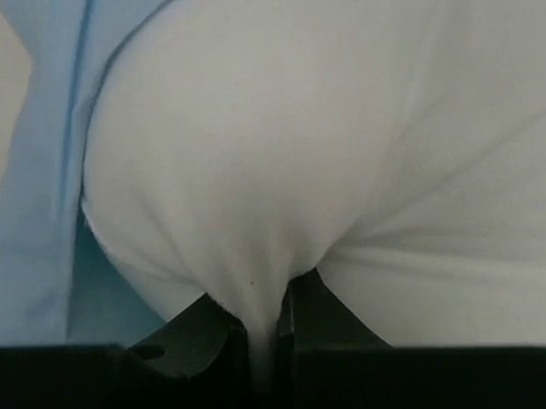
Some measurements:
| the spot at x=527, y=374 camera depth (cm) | 3.2 |
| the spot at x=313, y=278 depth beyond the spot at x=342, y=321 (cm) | 2.4 |
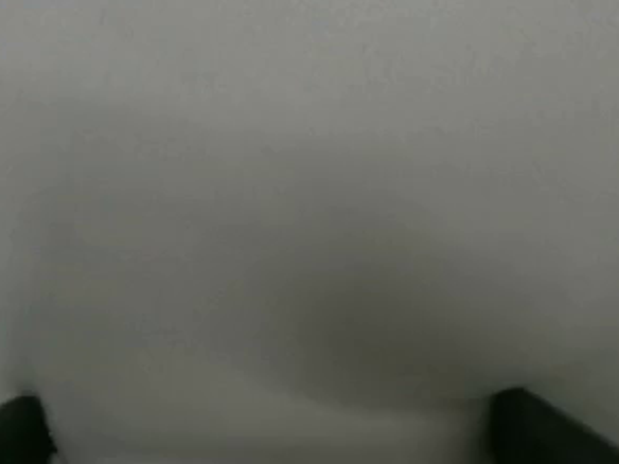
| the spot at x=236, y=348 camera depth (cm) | 13.6 |
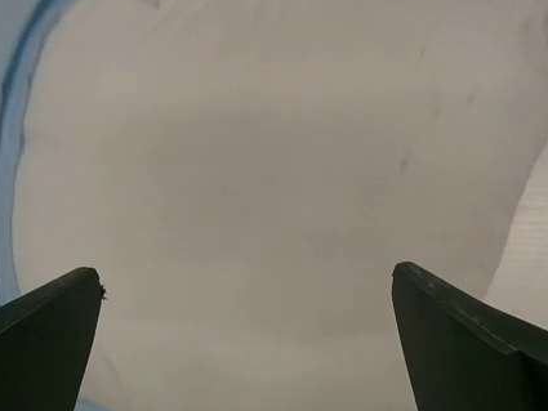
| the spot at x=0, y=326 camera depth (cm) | 9.6 |
